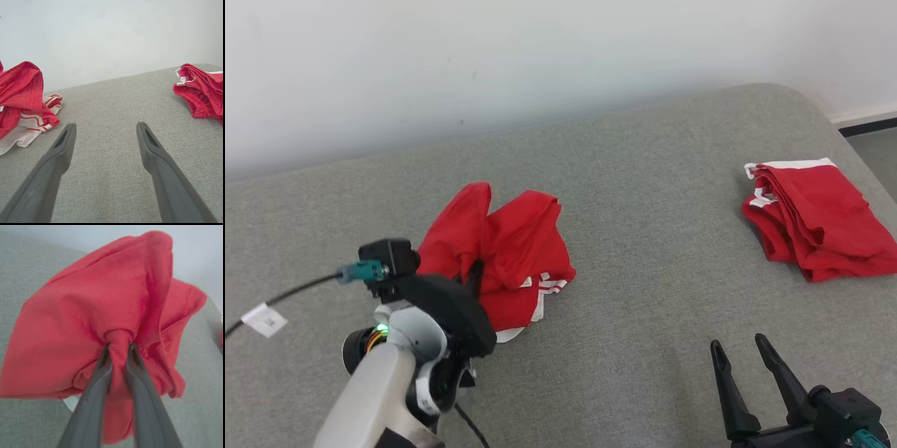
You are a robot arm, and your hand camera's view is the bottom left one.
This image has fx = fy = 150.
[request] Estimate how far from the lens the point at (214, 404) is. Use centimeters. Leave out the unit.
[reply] 25.3
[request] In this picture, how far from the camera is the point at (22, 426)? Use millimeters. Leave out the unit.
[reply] 126
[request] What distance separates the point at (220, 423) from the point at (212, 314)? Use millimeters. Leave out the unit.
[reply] 323
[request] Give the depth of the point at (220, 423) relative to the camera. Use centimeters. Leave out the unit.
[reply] 24.4
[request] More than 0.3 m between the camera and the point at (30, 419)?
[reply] No
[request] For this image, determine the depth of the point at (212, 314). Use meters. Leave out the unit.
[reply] 0.445
